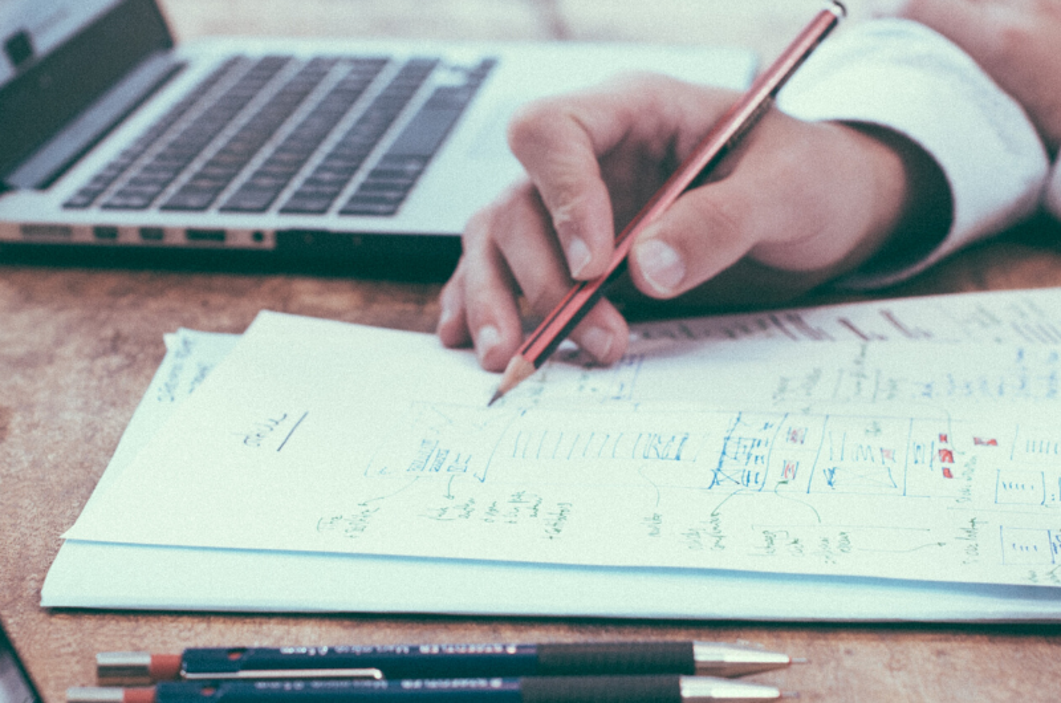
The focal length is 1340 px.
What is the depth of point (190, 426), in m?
0.34
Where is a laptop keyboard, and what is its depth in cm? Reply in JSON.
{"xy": [288, 135], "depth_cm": 46.2}
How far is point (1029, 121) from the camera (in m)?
0.44
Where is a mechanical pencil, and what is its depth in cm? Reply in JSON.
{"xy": [440, 663], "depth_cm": 28.1}
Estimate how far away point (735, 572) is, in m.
0.30
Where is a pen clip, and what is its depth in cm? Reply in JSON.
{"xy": [291, 674], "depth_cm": 28.1}
